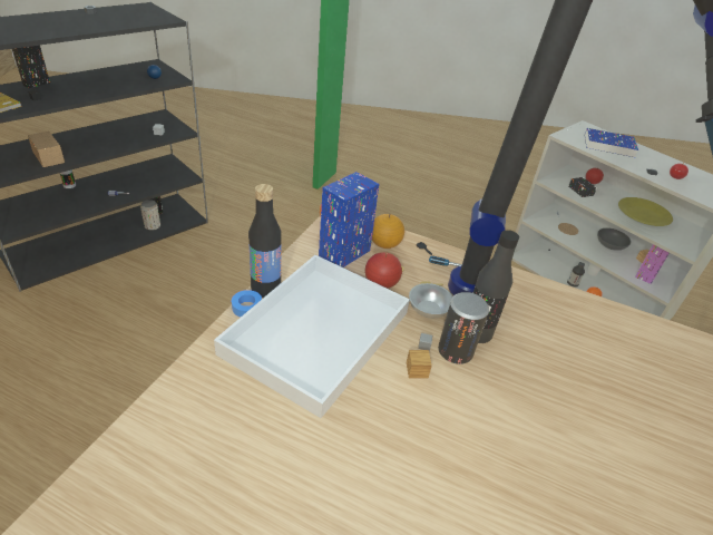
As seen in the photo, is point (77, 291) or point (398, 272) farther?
point (77, 291)

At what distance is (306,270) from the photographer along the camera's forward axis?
1.084m

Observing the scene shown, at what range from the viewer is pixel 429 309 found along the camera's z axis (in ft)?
3.464

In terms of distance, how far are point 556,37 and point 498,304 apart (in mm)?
436

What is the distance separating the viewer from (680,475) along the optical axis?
0.824 metres

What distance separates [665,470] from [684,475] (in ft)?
0.093

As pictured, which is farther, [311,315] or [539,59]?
[311,315]

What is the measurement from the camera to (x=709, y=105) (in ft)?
2.799

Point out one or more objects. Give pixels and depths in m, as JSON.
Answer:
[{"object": "can", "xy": [462, 328], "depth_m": 0.896}, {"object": "cube", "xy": [419, 363], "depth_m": 0.903}, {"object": "box", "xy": [348, 219], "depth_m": 1.057}, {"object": "bottle", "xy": [496, 282], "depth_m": 0.911}]

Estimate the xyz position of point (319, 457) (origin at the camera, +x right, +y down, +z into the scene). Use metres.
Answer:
(-0.056, 0.283, 0.790)

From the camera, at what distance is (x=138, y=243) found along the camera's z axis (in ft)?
8.410

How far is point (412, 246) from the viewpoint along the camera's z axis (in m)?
1.218

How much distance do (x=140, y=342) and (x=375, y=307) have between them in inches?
55.49

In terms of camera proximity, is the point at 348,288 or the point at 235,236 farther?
the point at 235,236

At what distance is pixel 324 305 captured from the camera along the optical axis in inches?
40.83

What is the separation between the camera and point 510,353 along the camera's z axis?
98.9 centimetres

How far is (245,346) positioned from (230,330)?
43mm

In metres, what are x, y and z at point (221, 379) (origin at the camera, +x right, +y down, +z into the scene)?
(-0.225, 0.186, 0.883)
